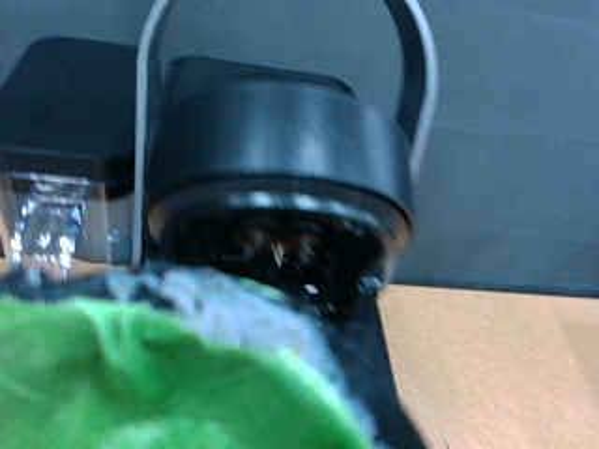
### Tell me how far into the scene the surface at x=360, y=302 sits, measured from the camera. Measure in centimeters.
Somewhere near 26.5 cm.

### How far is the surface at x=212, y=191 from where the picture was taken? Measure in centimeters.
It's 18.9 cm away.

### Estimate depth: the surface at x=240, y=47. Measure in centimeters.
I'd say 50.7 cm.

